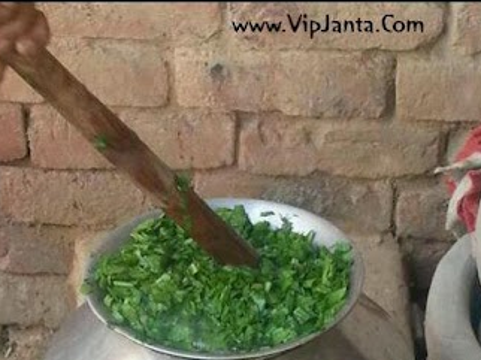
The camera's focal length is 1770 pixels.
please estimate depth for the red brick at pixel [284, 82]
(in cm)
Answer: Around 203.7 centimetres.
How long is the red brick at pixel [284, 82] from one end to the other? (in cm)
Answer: Around 24.6 centimetres.
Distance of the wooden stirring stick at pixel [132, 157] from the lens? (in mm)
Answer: Around 1465 millimetres.
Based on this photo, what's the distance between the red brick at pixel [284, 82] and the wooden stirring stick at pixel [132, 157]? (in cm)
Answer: Around 61.3 centimetres.
